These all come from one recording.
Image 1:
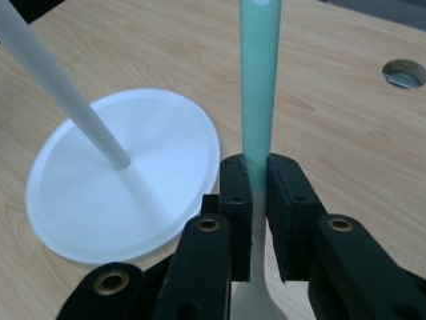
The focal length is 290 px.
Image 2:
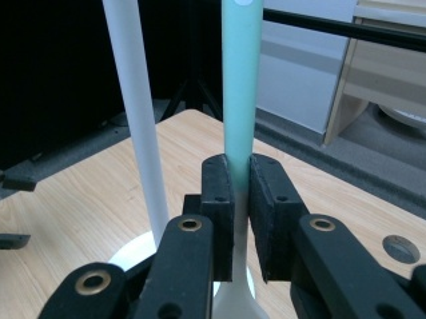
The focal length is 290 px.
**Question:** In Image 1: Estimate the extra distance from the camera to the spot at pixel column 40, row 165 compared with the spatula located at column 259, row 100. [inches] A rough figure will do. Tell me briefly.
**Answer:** by 10 inches

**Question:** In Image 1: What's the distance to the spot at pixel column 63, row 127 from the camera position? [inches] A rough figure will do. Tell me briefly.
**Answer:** Roughly 14 inches from the viewpoint.

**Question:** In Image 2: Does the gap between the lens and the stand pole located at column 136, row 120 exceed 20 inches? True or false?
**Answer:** false

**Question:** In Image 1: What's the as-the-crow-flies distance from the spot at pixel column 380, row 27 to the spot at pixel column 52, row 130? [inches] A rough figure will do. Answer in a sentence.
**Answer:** It comes to 17 inches.

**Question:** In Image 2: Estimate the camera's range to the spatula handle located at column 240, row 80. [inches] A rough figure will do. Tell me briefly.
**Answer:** Maybe 3 inches.

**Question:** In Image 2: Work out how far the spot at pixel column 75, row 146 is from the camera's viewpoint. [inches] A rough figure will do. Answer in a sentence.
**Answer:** That's 67 inches.

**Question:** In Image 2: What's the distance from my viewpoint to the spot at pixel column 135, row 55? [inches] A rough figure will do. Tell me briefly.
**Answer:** 7 inches or so.

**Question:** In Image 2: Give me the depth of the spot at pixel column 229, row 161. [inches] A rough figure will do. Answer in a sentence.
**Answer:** It's 4 inches away.

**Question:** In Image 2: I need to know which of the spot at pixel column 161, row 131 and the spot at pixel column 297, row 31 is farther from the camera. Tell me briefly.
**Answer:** The spot at pixel column 297, row 31.

